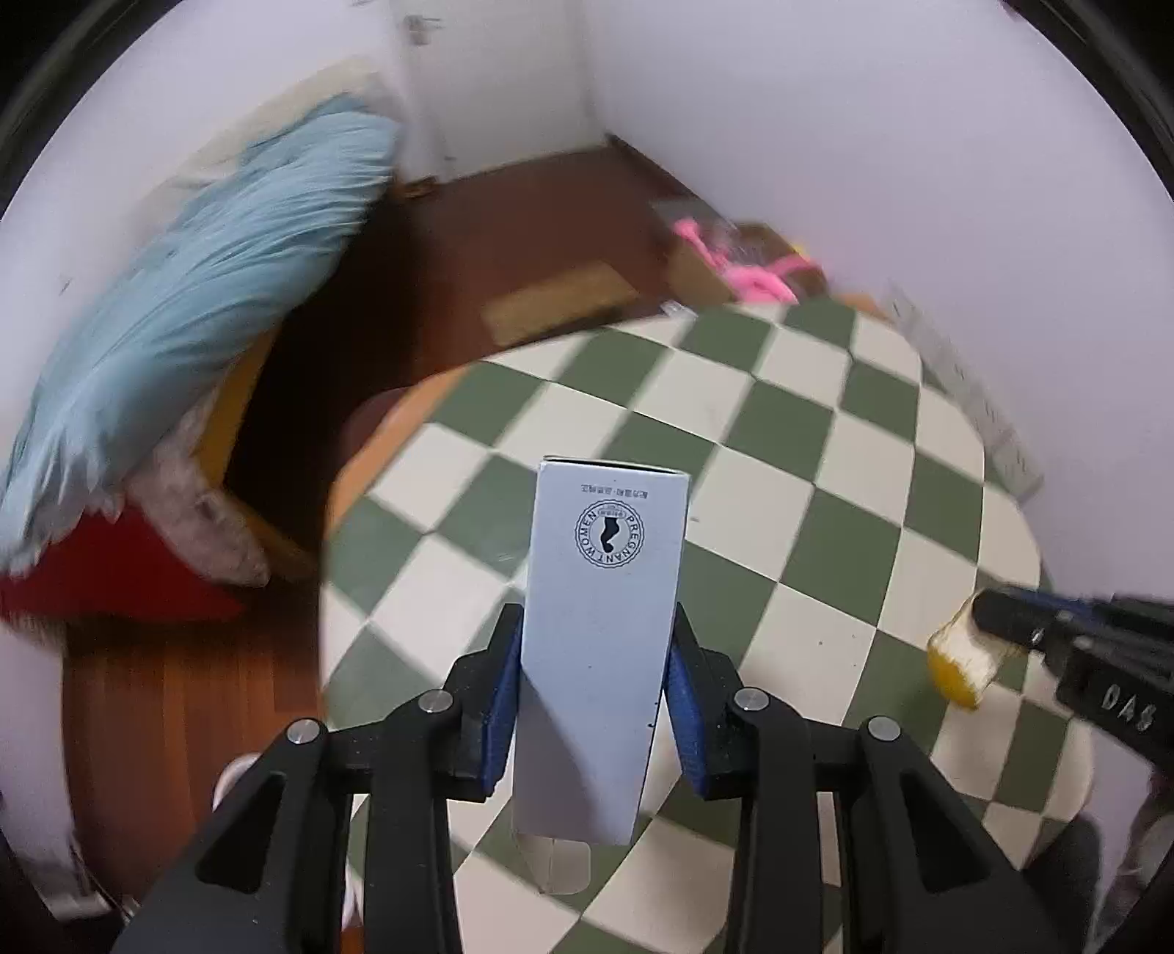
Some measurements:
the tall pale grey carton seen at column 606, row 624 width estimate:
3.4 centimeters
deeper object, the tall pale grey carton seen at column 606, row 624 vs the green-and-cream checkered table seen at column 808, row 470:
the green-and-cream checkered table
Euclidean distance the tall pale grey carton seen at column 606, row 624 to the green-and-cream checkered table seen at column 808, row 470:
28.0 centimeters
